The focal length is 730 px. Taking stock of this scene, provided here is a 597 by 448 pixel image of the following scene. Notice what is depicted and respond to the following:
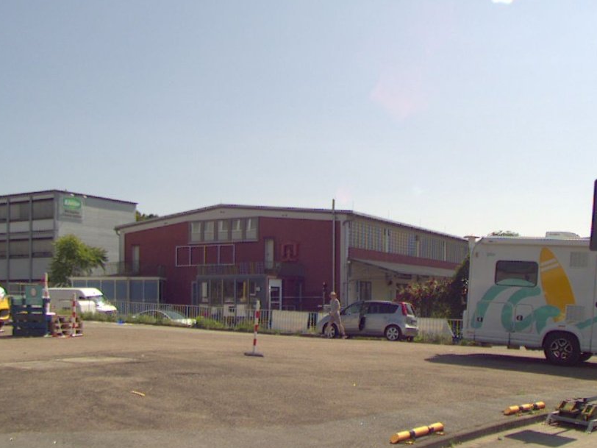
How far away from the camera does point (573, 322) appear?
15399 millimetres

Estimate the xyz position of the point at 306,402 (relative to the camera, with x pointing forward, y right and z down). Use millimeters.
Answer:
(8008, 91, 1921)

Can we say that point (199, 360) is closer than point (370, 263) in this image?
Yes

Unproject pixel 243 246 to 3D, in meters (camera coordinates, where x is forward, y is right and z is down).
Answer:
(54.36, -4.14, 1.66)

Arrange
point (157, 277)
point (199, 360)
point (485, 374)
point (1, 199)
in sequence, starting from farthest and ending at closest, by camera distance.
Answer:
point (1, 199), point (157, 277), point (485, 374), point (199, 360)

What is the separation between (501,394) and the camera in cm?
991

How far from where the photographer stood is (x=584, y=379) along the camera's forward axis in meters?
12.7

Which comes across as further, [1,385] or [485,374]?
[485,374]

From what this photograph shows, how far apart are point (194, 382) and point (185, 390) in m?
0.48

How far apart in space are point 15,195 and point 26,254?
5.40 metres

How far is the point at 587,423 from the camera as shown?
855 centimetres

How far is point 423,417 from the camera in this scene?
7.82 meters

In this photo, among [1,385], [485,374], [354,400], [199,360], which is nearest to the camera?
[1,385]

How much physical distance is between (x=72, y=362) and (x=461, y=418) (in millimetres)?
5000

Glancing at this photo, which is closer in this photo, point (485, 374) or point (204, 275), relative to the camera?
point (485, 374)

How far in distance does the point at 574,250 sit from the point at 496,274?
1699mm

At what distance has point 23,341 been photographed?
13417mm

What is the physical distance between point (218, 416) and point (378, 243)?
4764 centimetres

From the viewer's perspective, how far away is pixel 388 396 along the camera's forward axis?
8.97 metres

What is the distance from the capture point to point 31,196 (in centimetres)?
6707

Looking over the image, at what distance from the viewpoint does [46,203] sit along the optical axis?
6599 centimetres

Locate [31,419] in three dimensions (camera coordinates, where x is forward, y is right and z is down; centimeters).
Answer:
(628, -238, 166)

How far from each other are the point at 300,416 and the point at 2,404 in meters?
2.93
